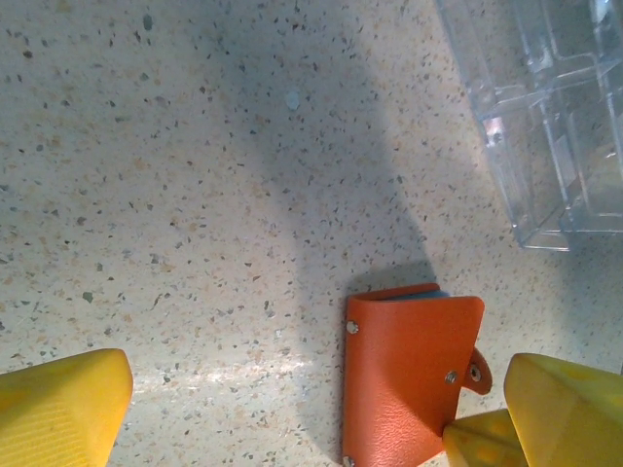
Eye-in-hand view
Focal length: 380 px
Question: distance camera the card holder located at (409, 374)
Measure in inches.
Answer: Approximately 7.9 inches

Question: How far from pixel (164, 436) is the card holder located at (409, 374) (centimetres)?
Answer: Approximately 12.2 centimetres

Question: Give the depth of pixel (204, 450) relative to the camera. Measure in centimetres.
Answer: Approximately 17.2 centimetres

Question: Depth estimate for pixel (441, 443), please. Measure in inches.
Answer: Approximately 8.8 inches

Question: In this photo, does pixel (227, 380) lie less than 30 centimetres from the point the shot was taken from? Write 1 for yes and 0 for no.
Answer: 1

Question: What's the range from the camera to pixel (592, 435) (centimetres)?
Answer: Approximately 6.6 centimetres

